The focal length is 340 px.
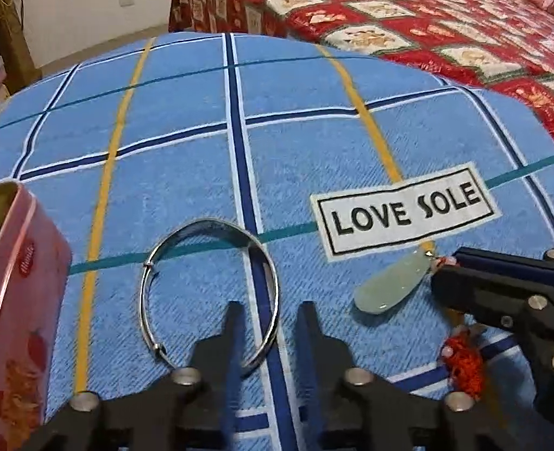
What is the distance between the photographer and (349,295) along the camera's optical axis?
0.13 meters

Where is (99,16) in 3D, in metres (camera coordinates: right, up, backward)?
(-1.052, 1.253, -1.504)

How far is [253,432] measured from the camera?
98mm

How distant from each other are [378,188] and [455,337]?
8.1 centimetres

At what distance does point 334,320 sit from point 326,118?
0.12 m

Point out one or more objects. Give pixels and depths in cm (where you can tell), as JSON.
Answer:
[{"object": "blue checked cloth", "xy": [167, 178], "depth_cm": 16.9}, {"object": "red quilt", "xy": [455, 31], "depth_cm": 35.6}, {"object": "open pink tin", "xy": [10, 303], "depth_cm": 9.1}, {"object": "LOVE SOLE label", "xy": [403, 210], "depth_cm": 15.3}, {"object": "silver bangle", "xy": [211, 292]}, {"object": "pendant", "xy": [392, 286], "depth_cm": 12.7}]

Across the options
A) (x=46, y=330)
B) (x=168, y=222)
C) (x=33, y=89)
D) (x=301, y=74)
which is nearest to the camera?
(x=46, y=330)

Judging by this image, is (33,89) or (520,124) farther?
(33,89)

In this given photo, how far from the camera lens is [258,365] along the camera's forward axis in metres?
0.11

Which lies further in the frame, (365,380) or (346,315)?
(346,315)

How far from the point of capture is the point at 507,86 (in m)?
0.26

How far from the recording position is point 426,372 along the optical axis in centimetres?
10.8

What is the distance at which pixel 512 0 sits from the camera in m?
0.86

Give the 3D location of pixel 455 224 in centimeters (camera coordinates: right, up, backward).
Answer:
(8.6, 0.1, -14.5)

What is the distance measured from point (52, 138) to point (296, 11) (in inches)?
14.99

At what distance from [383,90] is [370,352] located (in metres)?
0.17

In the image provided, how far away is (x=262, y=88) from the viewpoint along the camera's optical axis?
212 millimetres

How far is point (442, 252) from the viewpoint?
138mm
